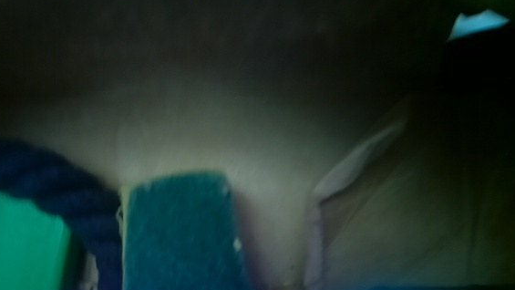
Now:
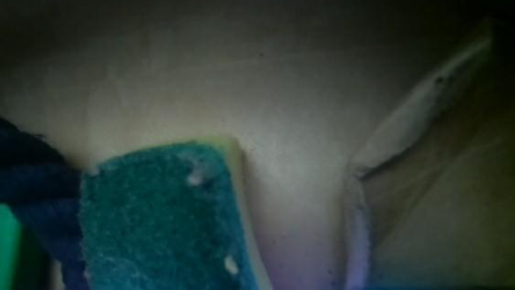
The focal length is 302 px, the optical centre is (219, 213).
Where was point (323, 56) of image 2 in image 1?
[289, 109]
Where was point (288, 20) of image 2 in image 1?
[266, 82]
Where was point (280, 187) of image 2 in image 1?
[257, 200]
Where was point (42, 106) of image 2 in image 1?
[79, 132]
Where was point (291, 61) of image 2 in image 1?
[267, 112]
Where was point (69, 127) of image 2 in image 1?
[102, 150]
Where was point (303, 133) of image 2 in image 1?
[273, 163]
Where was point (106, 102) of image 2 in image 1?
[131, 133]
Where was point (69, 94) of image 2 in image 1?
[102, 125]
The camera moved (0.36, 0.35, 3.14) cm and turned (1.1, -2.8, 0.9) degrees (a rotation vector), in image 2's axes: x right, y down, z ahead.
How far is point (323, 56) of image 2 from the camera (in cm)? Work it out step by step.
Same point in image 1: (289, 109)
Lens distortion: small
With the camera's turn undone = (289, 109) rotated by (-1.1, 2.8, -0.9) degrees = (303, 113)
Shift in y = 113 - 56 = 57 px
Pixels from centre = 113 - 213 = -100 px
Depth = (focal length * move down - pixels from centre * move ahead) / shift = (302 * 0.35 - (-100) * 3.14) / 57 = (105.7 - (-314)) / 57 = 419.7 / 57 = 7.4 cm
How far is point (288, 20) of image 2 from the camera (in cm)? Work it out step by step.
Same point in image 1: (266, 82)
Lens distortion: too large to triangulate
Depth by eye: about 7.0 cm
